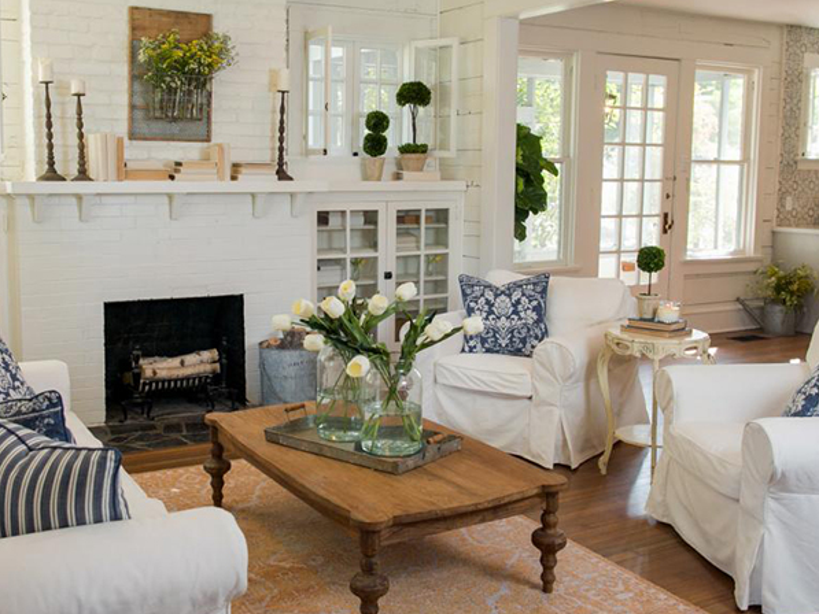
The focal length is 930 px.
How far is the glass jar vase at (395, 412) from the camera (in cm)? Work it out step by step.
Opposite edges: (376, 367), (376, 455)
Real size: about 30.1 cm
Size in the image = 455 - 367 = 88 px
Distance = focal length * real size / size in the image = 930 * 30.1 / 88 = 318.1 cm
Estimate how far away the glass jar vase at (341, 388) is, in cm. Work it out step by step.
Opposite edges: (333, 347), (330, 441)
Real size: about 33.7 cm
Size in the image = sqrt((333 - 330)^2 + (441 - 347)^2) = 94 px
Distance = focal length * real size / size in the image = 930 * 33.7 / 94 = 333.4 cm
